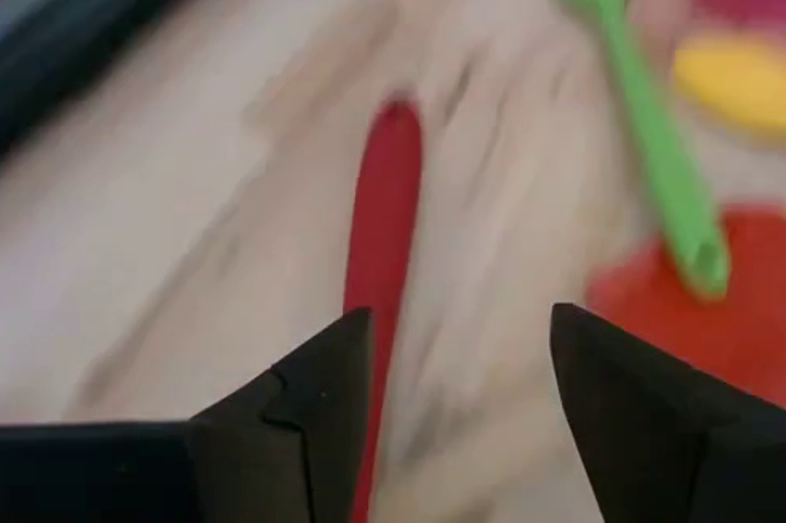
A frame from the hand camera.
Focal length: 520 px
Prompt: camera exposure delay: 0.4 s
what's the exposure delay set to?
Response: The camera exposure delay is 0.4 s.

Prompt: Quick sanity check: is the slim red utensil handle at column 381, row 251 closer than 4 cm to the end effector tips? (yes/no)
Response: No

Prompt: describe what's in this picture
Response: A blurry close-up of a pale, wood-grained surface with a slim red handle running between dark gripper jaws, and a green handle, a red-orange object and a yellow object off to the right.

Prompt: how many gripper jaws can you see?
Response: Two

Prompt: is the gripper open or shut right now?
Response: Open

